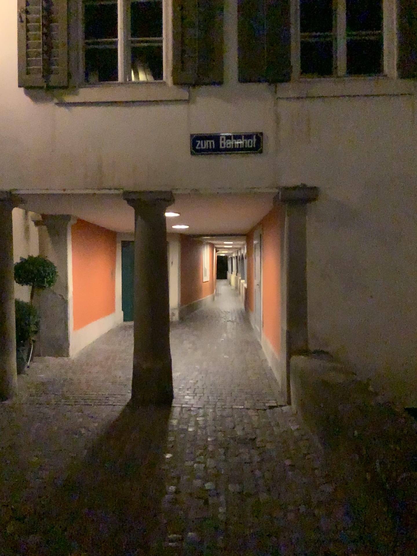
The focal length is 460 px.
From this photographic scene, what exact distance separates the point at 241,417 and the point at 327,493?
1.47 meters

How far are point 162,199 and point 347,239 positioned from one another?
1.98 meters

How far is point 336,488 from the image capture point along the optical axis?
291 centimetres

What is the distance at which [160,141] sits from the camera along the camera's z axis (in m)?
4.80

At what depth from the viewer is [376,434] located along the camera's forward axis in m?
2.66

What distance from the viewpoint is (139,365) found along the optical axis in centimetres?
491

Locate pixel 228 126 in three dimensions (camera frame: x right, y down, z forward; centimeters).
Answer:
(21, -153, 480)

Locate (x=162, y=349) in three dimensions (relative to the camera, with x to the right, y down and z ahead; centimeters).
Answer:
(-48, 83, 489)

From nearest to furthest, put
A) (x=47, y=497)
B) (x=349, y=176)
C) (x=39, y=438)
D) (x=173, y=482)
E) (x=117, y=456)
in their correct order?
(x=47, y=497), (x=173, y=482), (x=117, y=456), (x=39, y=438), (x=349, y=176)

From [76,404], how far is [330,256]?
3.02 m

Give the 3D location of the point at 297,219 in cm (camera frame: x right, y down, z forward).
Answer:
(93, -54, 476)

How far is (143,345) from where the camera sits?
4.89m

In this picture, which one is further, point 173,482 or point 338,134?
point 338,134

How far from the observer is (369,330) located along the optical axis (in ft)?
15.5

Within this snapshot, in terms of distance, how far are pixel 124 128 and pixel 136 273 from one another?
1.54 metres

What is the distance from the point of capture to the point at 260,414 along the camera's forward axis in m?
4.46

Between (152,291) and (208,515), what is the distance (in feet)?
8.27

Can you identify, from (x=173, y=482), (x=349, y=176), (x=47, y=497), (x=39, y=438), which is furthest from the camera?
(x=349, y=176)

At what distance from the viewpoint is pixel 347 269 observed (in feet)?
15.6

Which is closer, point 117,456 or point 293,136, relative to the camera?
point 117,456

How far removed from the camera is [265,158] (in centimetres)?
476

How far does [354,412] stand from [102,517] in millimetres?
1668

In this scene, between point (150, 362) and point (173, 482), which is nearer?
point (173, 482)
